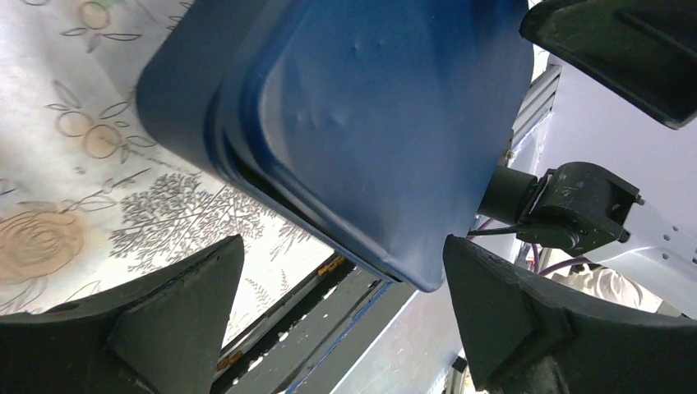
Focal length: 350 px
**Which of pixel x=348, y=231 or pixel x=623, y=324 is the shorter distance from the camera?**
Pixel x=623, y=324

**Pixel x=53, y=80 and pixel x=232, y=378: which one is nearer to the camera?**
Pixel x=53, y=80

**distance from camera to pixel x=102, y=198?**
135 mm

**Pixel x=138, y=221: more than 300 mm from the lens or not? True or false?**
False

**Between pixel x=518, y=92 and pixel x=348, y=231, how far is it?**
174 mm

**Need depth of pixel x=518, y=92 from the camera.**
236 mm

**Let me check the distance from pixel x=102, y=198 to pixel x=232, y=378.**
152 mm

